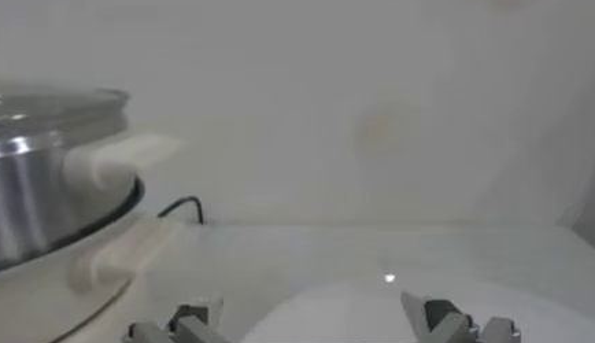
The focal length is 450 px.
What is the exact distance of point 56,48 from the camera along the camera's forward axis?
637mm

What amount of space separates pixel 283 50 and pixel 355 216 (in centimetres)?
25.4

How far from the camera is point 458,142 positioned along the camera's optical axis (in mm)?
633

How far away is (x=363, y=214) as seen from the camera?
66.1cm

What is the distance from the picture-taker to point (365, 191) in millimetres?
654

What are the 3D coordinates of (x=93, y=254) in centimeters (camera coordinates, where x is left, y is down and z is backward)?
(12.1, 4.9, -26.4)

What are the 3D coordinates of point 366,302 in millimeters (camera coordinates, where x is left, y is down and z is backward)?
(-70, 133, -452)

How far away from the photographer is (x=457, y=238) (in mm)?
603

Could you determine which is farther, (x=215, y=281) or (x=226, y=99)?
(x=226, y=99)

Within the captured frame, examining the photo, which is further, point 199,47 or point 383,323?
point 199,47

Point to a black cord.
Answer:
(177, 205)

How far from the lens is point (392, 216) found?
2.163 ft

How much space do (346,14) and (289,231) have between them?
299mm

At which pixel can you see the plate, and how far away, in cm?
(317, 303), 43.3 cm

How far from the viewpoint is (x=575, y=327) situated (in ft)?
1.268

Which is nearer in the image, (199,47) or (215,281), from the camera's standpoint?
(215,281)

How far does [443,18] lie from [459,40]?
0.118 feet

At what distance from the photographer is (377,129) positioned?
63.3 cm

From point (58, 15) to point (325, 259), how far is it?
49.1 cm
